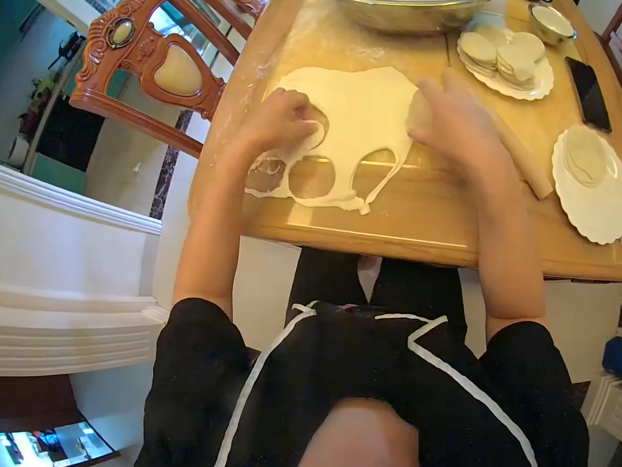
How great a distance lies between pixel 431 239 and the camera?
1.095 feet

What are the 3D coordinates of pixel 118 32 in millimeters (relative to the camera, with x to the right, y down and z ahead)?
(-520, -516, 434)

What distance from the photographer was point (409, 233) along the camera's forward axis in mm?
341

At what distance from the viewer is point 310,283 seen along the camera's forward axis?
66.8 cm

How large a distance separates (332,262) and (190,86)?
0.665 metres

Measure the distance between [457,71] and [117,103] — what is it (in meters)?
0.721

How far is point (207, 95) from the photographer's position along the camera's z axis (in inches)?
29.34

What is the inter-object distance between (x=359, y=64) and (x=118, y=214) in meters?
1.276

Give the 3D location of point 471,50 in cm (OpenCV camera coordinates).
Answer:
(24.2, -27.9, 29.6)

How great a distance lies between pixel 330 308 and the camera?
0.338 m

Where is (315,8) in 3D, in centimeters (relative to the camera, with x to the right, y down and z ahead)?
(0.2, -49.9, 46.1)

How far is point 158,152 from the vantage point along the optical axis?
1651mm

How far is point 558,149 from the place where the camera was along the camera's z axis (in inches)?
10.08

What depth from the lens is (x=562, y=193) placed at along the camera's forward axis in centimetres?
25.1

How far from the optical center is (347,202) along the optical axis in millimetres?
364

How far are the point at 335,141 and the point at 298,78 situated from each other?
0.521 ft

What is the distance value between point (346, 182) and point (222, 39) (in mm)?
784
